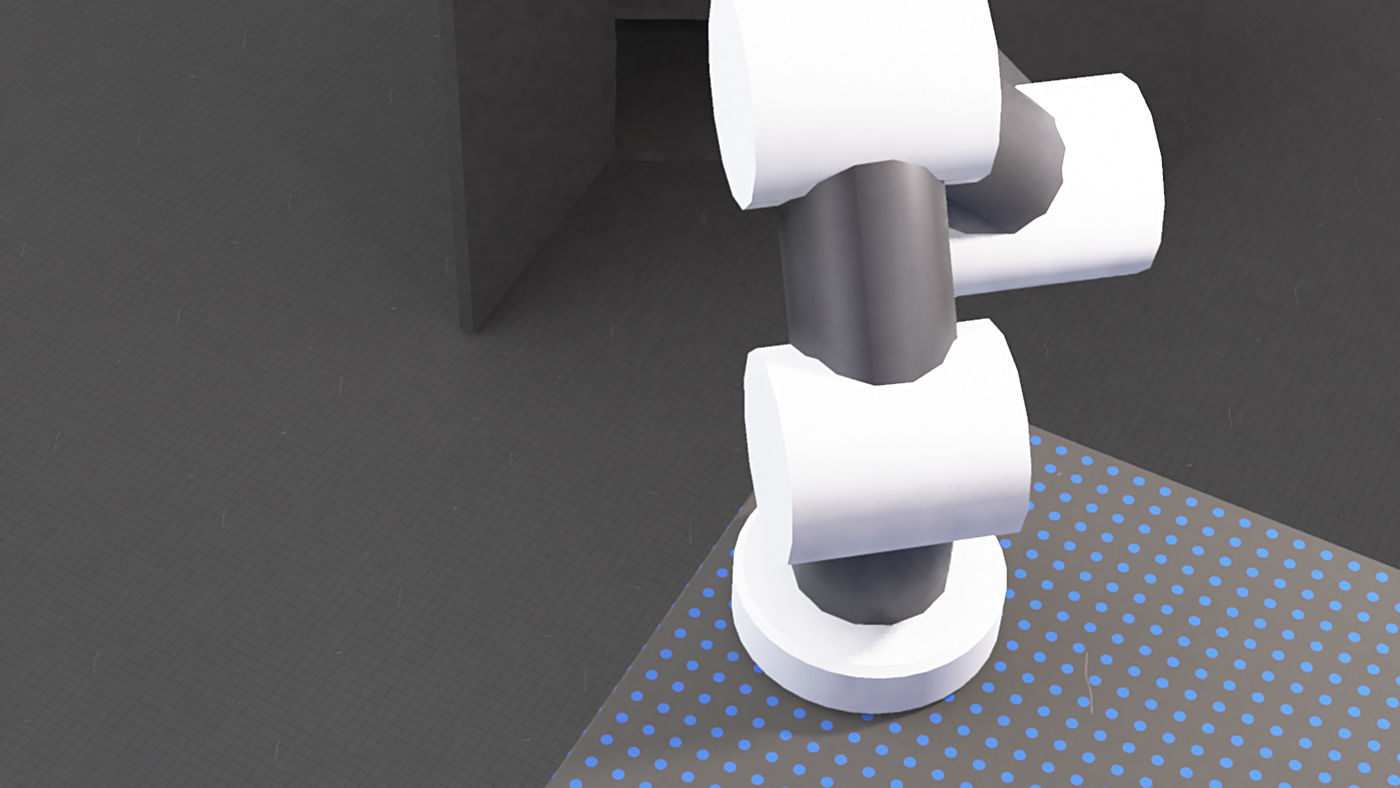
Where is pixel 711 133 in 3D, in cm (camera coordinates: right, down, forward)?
(1.1, -25.9, 255.2)

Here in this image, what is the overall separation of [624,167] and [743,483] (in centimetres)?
42.7

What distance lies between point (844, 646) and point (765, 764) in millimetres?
64

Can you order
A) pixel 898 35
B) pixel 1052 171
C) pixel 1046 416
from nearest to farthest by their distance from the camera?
pixel 898 35 < pixel 1052 171 < pixel 1046 416

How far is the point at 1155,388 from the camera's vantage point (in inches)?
92.12

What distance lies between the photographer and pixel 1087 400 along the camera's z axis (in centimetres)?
232.8

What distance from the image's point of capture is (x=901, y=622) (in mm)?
1178

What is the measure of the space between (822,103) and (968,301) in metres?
1.36

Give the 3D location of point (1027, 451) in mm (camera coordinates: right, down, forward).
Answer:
(141, 25, 1102)

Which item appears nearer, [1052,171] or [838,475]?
[838,475]

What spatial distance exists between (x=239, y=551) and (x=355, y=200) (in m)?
0.45

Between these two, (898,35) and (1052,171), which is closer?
(898,35)

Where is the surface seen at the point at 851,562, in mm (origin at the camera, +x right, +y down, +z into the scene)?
(68, 75, 1147)

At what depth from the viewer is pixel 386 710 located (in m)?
2.08

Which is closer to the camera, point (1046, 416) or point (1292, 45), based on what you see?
point (1046, 416)

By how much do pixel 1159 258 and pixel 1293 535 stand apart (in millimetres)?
1219

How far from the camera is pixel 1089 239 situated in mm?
1212

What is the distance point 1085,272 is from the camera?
1233 mm

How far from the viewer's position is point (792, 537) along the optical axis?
3.604 feet

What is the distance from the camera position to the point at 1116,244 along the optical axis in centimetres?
121.7

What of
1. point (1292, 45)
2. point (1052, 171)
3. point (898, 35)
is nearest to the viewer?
point (898, 35)

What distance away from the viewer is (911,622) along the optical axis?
117.8cm
